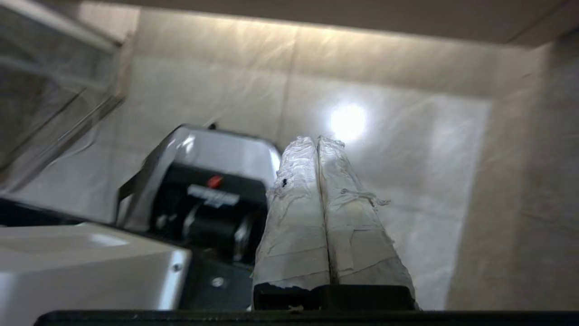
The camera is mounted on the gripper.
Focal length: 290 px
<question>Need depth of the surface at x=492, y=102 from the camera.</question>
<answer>About 79.6 centimeters</answer>
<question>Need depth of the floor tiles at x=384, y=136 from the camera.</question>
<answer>About 87.3 centimeters</answer>
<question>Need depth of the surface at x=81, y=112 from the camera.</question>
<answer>About 107.3 centimeters</answer>
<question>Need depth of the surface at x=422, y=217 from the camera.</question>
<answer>About 85.8 centimeters</answer>
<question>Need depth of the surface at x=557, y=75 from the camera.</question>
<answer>About 55.4 centimeters</answer>
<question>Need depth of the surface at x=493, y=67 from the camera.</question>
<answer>About 80.5 centimeters</answer>
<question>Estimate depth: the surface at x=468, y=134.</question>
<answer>About 82.3 centimeters</answer>
